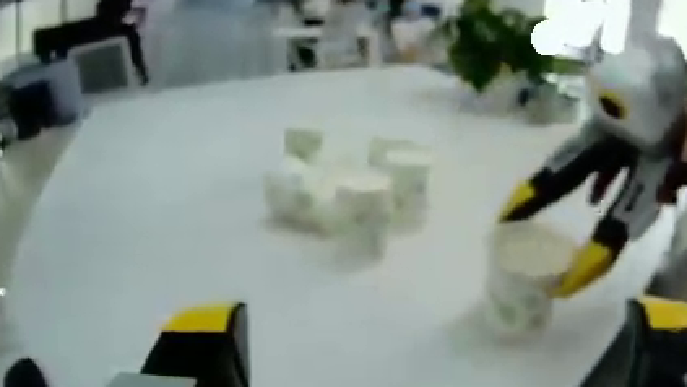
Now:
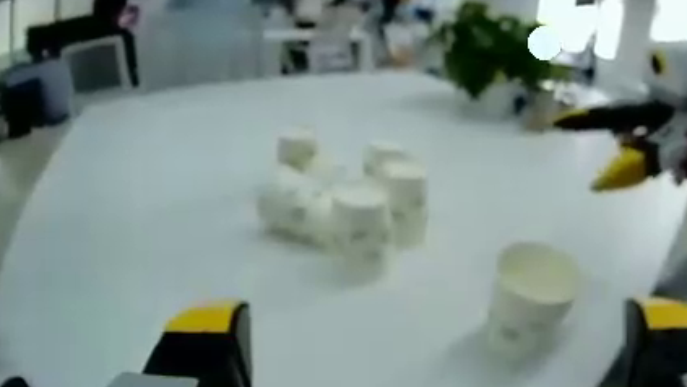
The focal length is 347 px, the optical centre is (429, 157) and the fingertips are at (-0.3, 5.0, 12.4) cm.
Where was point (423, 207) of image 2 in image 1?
[424, 192]
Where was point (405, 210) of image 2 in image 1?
[407, 196]
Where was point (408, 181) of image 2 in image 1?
[410, 168]
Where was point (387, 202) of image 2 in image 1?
[390, 189]
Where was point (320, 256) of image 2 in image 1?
[324, 241]
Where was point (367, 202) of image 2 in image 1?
[371, 189]
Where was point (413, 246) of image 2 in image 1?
[414, 229]
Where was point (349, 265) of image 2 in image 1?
[352, 249]
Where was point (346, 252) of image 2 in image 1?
[349, 237]
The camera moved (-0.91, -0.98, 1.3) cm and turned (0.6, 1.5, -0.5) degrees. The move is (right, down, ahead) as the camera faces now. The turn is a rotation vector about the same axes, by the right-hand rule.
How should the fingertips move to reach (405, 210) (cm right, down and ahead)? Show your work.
Same point in image 1: (407, 196)
Lens distortion: too large to triangulate
Estimated depth ~ 35.9 cm
Right of the camera = (x - centre x) * depth / focal length = (405 - 429) * 35.9 / 347 = -2.5 cm
Down from the camera = (y - centre y) * depth / focal length = (210 - 157) * 35.9 / 347 = 5.5 cm
Offset = (right, down, depth) - fingertips = (-2.5, 5.5, 35.9) - (-0.3, 5.0, 12.4) = (-2.2, 0.5, 23.5) cm
Would the fingertips close on that exact spot? no
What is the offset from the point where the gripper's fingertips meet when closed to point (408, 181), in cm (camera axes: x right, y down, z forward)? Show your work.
Same point in image 1: (410, 168)
Lens distortion: small
Corrected for the turn = (410, 168) rotated by (-0.6, -1.5, 0.5) degrees = (401, 171)
Parallax in y = 171 - 181 = -10 px
Pixels from centre = 171 - 157 = 14 px
Depth = (focal length * move down - pixels from centre * move ahead) / parallax = (347 * (-0.98) - 14 * 1.3) / (-10) = (-340.06 - 18.2) / (-10) = -358.26 / (-10) = 35.8 cm
Right of the camera = (x - centre x) * depth / focal length = (408 - 429) * 35.8 / 347 = -2.2 cm
Down from the camera = (y - centre y) * depth / focal length = (181 - 157) * 35.8 / 347 = 2.5 cm
Offset = (right, down, depth) - fingertips = (-2.2, 2.5, 35.8) - (-0.3, 5.0, 12.4) = (-1.9, -2.5, 23.4) cm
Would the fingertips close on that exact spot? no
